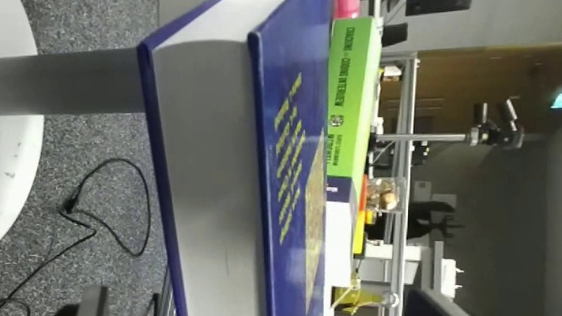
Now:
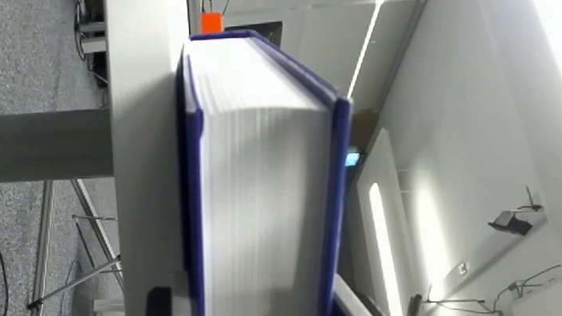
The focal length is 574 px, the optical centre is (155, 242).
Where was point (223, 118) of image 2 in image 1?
[169, 50]
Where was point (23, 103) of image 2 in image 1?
hidden
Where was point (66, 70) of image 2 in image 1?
out of view
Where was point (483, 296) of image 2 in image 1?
out of view
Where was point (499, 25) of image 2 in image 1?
out of view
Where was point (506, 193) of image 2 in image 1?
out of view
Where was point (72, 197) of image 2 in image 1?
hidden
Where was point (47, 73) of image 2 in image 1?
hidden
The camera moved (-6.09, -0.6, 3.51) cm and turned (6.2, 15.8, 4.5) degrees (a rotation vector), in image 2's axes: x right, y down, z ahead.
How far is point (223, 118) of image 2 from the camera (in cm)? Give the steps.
Match in image 1: (169, 50)
Lens distortion: small
Corrected for the turn = (169, 50) rotated by (-6.2, -15.8, -4.5) degrees = (-3, 118)
Parallax in x = -3 − 223 = -226 px
Pixels from centre = -3 − 155 = -158 px
Depth = (focal length × move right − pixels from centre × move ahead) ÷ parallax = (574 × (-6.09) − (-158) × 3.51) ÷ (-226) = (-3495.66 − (-554.58)) ÷ (-226) = -2941.08 ÷ (-226) = 13.0 cm
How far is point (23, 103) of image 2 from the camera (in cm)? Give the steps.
Match in image 1: hidden, so can't triangulate
Depth ≈ 192.4 cm
